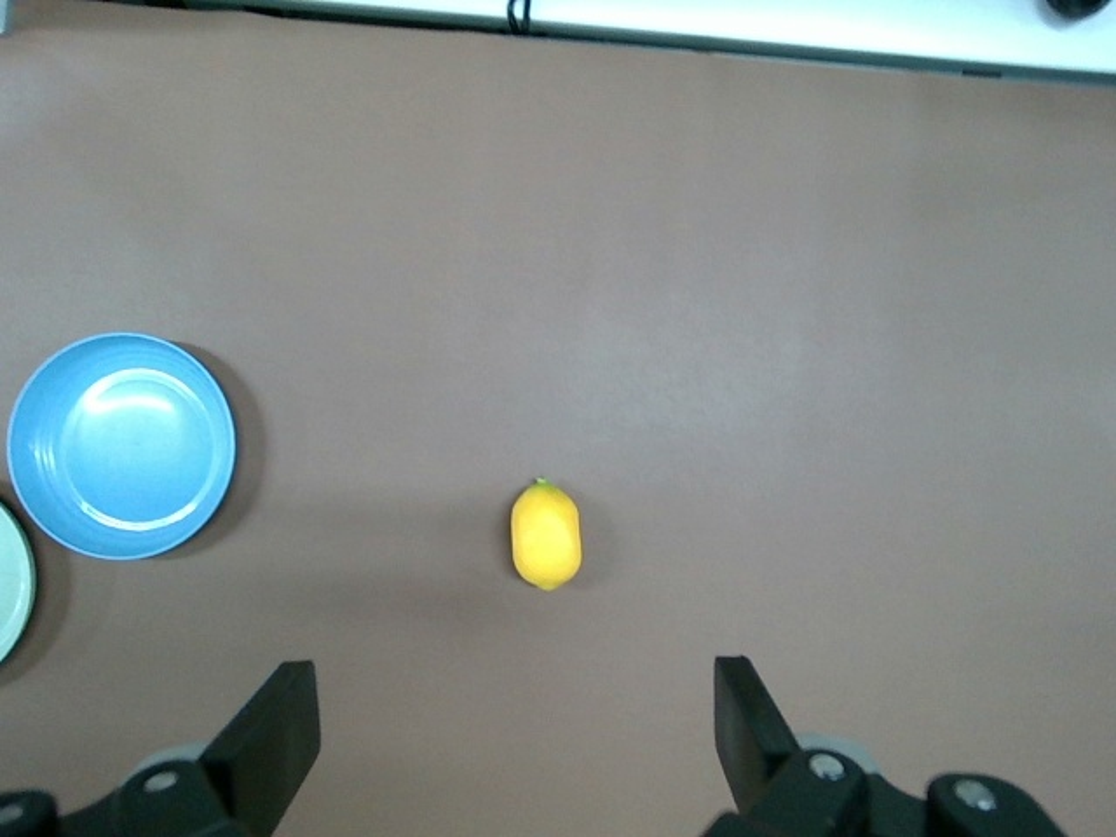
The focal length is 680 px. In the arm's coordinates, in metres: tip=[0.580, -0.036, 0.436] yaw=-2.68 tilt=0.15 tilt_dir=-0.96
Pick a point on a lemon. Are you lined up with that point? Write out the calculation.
Lemon: at (544, 513)
Spot straight below the gripper: (555, 508)
Error right in the image: about -0.009 m
Error up in the image: about -0.004 m
Image right, in the arm's axes = (cos(yaw), sin(yaw)) = (cos(-2.68), sin(-2.68)) = (-0.895, -0.445)
Image up, in the arm's axes = (-sin(yaw), cos(yaw)) = (0.445, -0.895)
Move = error right * image right + error up * image up = -0.009 * (-0.895, -0.445) + (-0.004) * (0.445, -0.895) = (0.006, 0.008) m
New position = tip + move = (0.580, -0.036) + (0.006, 0.008) = (0.586, -0.028) m
Distance to move = sqrt(0.006^2 + 0.008^2) = 0.010 m
Lined up (within 0.02 m)? 0.010 < 0.02, so yes
